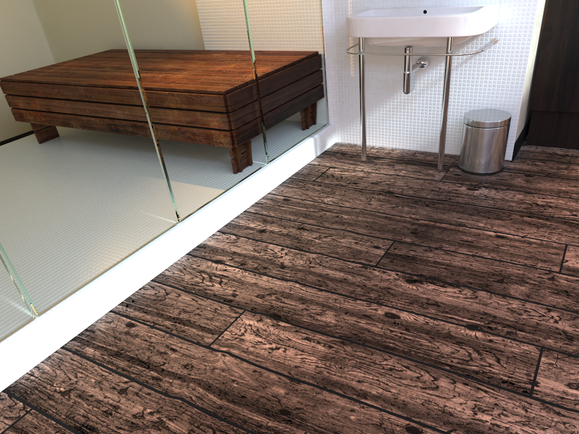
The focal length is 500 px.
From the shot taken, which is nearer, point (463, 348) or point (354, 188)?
point (463, 348)

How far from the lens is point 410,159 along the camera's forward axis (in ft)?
9.11

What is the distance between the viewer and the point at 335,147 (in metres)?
3.04

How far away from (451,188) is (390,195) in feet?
0.97

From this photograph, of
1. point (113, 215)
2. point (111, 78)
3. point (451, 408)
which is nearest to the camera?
point (451, 408)

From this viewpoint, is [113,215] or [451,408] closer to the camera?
[451,408]

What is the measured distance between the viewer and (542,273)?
5.79ft

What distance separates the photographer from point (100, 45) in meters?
1.57

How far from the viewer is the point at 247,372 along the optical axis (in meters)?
1.49

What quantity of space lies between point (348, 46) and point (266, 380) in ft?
6.58

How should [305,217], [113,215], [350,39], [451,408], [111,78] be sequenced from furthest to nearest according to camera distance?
[350,39] > [305,217] > [113,215] > [111,78] > [451,408]

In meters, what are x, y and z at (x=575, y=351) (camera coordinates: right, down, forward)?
(0.82, 0.33, 1.44)

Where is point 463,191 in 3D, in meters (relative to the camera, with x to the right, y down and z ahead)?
(0.83, -0.22, 2.37)

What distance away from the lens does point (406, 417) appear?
4.29 ft

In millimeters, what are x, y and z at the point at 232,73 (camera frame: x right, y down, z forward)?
(-245, -704, 2158)

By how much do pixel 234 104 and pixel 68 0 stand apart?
863 millimetres

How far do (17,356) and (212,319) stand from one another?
601 millimetres

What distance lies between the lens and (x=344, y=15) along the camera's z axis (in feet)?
8.83

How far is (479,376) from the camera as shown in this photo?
1399 mm

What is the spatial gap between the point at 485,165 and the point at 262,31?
1.26 metres

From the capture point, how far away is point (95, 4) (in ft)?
5.04

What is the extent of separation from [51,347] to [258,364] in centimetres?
69
